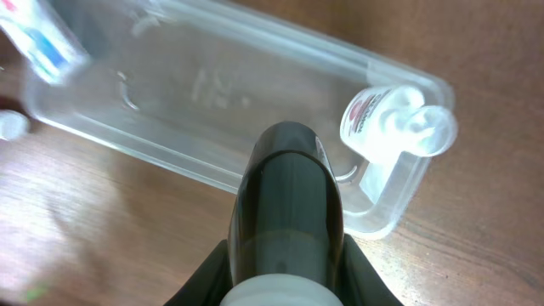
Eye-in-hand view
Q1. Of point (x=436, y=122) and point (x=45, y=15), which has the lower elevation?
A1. point (x=45, y=15)

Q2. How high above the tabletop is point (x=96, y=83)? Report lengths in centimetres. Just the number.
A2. 0.0

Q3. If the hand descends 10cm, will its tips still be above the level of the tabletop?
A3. yes

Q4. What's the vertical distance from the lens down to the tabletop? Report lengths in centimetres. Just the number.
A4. 30.6

